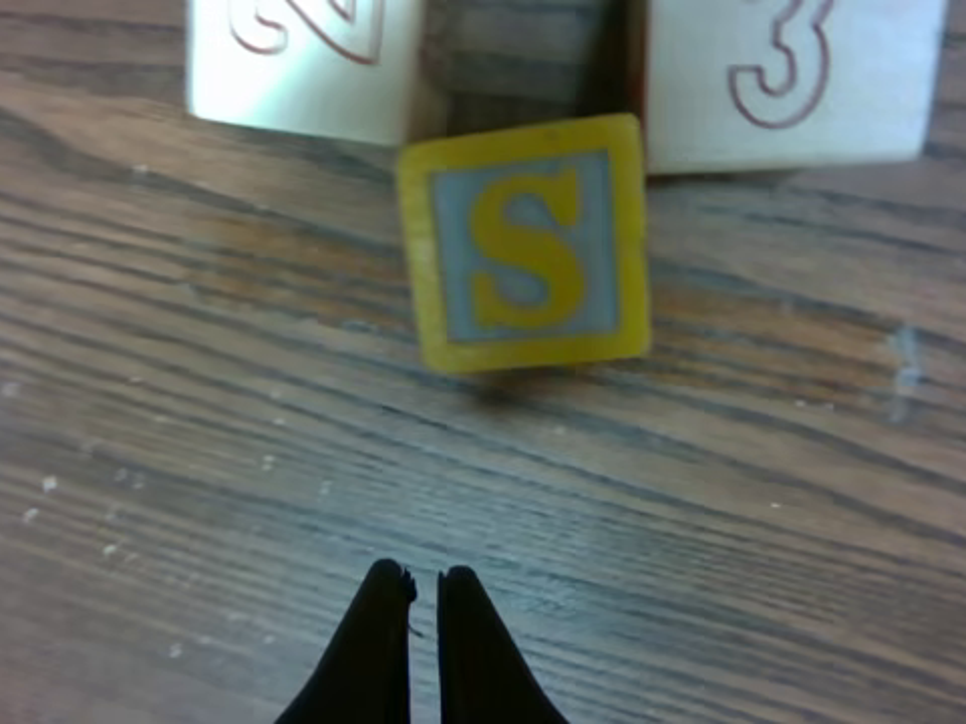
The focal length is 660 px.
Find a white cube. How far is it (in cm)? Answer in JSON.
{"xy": [789, 81], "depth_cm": 7.4}
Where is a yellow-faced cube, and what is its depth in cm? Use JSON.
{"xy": [520, 198], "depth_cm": 8.1}
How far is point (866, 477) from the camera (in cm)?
11.5
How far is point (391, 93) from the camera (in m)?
0.081
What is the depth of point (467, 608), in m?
0.077
